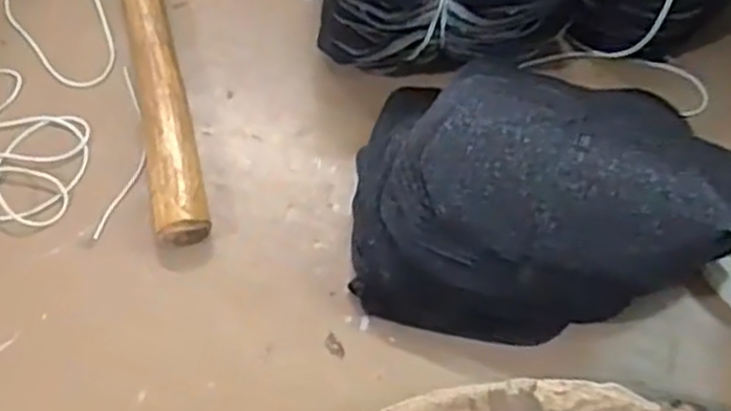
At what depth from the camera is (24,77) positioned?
16.24 inches

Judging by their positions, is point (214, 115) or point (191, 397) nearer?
point (191, 397)

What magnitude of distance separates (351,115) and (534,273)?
0.13 m

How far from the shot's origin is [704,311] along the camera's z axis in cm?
37.5

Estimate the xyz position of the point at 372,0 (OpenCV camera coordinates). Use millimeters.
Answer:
(2, -94, 370)

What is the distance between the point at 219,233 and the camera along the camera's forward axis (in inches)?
14.88

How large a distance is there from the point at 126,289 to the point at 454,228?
153mm

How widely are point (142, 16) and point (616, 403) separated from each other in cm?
29.4

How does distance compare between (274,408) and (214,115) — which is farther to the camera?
(214,115)

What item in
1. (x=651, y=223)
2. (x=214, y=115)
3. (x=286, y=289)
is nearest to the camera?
(x=651, y=223)

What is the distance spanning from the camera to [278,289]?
14.39 inches

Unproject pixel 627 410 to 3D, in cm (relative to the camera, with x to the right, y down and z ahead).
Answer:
(10.1, 8.1, 33.4)

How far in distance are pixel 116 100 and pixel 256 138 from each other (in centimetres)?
7.8

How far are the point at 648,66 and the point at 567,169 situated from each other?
0.441 ft

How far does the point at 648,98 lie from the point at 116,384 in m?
0.29

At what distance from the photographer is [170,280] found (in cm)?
36.4

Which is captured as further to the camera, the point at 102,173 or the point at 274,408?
the point at 102,173

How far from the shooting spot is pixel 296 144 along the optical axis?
1.326 ft

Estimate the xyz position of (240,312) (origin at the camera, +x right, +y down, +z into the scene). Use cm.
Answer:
(-5.7, 4.9, 35.9)

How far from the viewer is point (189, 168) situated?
0.37 metres

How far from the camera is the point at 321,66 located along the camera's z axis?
1.404ft

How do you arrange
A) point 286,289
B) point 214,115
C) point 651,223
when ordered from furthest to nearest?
1. point 214,115
2. point 286,289
3. point 651,223

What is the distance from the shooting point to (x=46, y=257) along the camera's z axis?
364 mm
